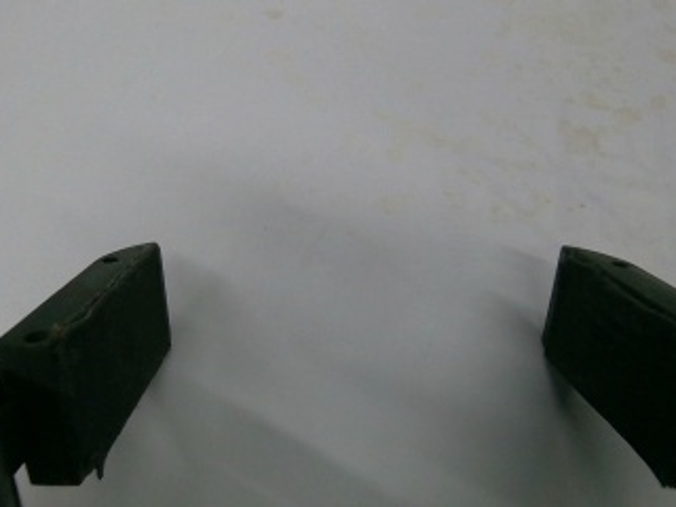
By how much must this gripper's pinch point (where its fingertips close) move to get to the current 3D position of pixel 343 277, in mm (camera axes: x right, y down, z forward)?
(-3, -1, -3)

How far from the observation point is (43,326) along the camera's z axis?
0.193ft

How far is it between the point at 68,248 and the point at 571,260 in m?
0.111

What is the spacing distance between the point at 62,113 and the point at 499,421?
138 millimetres

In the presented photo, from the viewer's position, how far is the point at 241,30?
14.5 cm

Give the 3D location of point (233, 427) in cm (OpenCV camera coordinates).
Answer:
(-2.2, 3.6, 9.4)

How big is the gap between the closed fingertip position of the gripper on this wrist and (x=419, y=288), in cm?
1.6

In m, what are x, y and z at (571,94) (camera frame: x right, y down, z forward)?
(0.070, -0.048, 0.140)

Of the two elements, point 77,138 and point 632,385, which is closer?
point 632,385

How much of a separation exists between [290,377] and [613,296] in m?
0.063

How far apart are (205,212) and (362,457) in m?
0.068

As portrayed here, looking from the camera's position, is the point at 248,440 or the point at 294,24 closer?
the point at 248,440

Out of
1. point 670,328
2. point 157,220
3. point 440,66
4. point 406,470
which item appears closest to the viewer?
point 670,328

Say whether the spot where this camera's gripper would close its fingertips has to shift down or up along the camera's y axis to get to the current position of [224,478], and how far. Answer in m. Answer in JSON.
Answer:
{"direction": "down", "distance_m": 0.038}

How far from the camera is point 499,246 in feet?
0.380

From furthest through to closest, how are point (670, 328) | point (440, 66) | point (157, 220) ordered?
point (440, 66) → point (157, 220) → point (670, 328)

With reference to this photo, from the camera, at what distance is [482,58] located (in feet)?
0.474

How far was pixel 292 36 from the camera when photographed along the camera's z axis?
0.144 meters

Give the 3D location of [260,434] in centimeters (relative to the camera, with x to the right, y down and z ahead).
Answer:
(-1.6, 3.7, 9.4)

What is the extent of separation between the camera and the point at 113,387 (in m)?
0.068

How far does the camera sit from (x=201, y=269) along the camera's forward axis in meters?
0.108

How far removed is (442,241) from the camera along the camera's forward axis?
4.54 inches

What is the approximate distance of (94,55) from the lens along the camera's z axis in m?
0.137

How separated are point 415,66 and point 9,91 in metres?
0.121

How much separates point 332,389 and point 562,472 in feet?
0.161

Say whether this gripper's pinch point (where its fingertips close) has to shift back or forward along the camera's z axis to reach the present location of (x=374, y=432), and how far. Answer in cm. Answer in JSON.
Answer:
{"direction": "back", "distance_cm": 1.8}

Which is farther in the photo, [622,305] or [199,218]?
[199,218]
